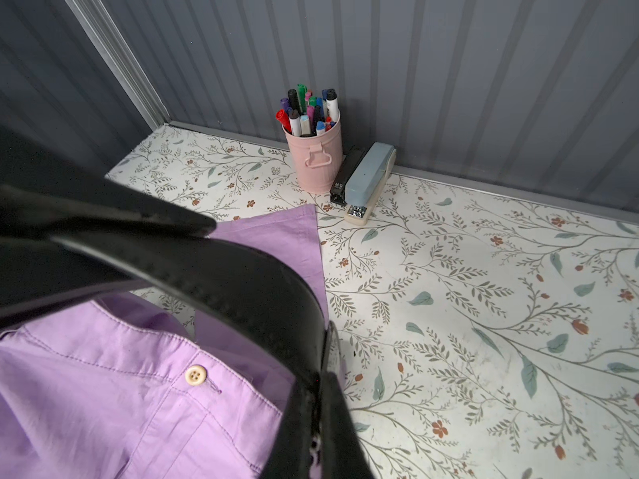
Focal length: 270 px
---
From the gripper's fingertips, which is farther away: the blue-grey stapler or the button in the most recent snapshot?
the blue-grey stapler
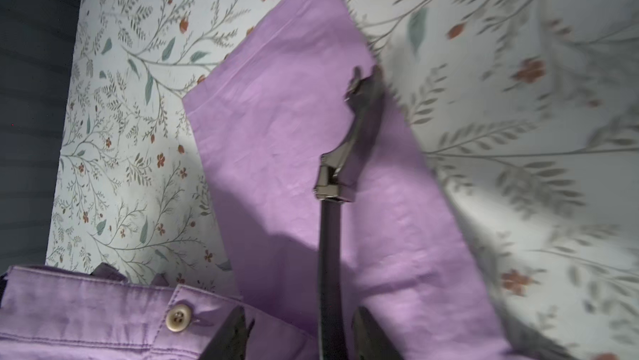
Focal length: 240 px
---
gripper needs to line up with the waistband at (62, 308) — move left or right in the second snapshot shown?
left
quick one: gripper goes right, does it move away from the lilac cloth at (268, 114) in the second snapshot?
yep
